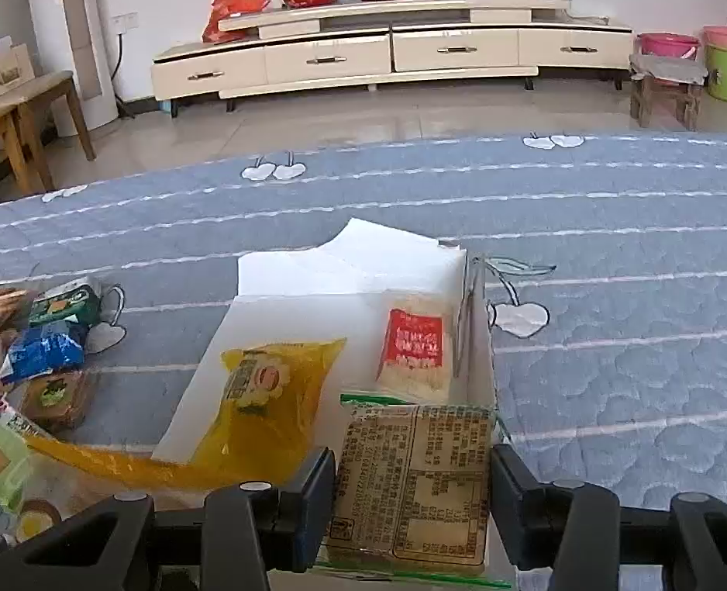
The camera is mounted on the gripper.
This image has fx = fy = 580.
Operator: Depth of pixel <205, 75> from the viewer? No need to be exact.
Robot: Roughly 96 inches
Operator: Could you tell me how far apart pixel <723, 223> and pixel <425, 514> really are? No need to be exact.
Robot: Roughly 16 inches
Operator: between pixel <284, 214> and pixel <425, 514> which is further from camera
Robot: Pixel <284, 214>
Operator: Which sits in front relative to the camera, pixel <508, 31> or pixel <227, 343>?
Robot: Pixel <227, 343>
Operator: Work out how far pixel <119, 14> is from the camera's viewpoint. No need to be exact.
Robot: Roughly 96 inches
